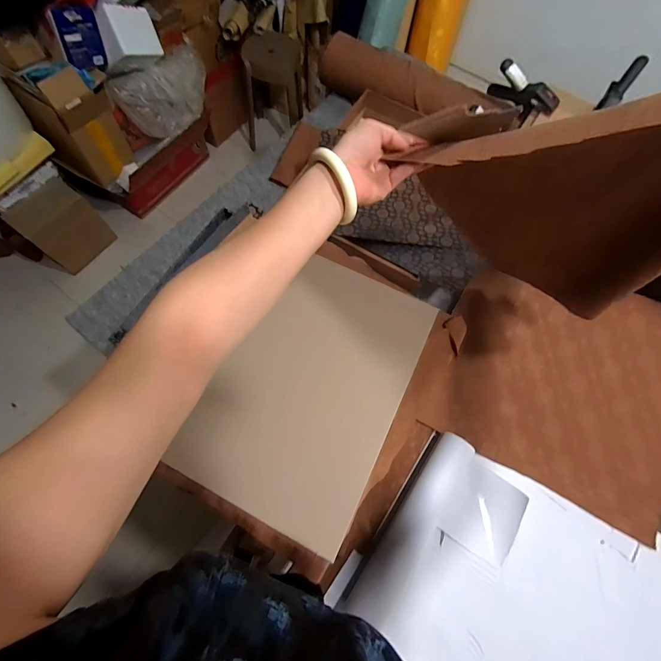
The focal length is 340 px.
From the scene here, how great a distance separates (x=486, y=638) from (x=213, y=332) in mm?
731

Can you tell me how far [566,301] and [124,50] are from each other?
171.9 cm

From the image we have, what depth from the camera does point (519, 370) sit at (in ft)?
2.409

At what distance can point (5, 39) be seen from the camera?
3.622ft

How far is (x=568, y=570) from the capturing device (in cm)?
66.1

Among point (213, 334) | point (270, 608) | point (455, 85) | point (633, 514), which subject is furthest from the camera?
point (455, 85)

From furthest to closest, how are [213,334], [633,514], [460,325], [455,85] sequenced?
[455,85]
[633,514]
[460,325]
[213,334]

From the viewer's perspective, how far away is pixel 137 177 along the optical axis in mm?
1521

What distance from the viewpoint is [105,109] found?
1321mm

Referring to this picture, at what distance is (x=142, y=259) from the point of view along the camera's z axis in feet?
2.658

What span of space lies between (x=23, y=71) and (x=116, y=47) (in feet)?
1.083

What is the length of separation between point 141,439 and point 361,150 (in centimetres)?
32.6

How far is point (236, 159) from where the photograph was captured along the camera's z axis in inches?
82.39

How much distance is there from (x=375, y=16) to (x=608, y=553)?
189.1 centimetres

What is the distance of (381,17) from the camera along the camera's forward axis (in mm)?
1396

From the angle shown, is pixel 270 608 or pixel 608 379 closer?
pixel 270 608

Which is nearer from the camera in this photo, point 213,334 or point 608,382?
point 213,334

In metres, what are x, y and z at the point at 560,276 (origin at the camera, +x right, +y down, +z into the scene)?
(0.353, -0.082, 0.541)

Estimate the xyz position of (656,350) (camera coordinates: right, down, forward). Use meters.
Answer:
(0.645, 0.040, 0.704)

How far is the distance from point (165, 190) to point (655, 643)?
228.4cm

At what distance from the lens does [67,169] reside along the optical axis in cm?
139.2

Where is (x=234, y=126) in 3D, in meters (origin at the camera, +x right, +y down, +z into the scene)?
(-0.558, -1.181, 1.967)

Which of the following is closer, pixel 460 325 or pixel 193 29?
pixel 460 325
